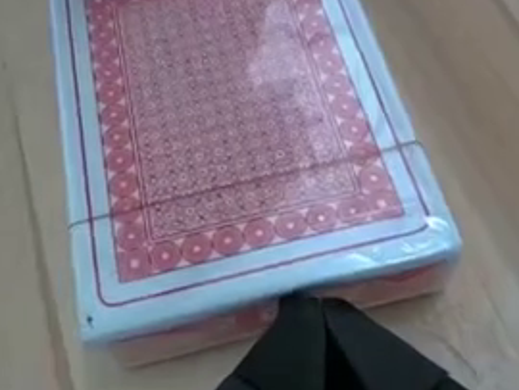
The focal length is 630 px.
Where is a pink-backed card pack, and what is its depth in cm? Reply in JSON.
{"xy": [254, 193], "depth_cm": 11.3}
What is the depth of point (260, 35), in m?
0.13
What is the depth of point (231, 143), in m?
0.12
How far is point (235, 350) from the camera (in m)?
0.12
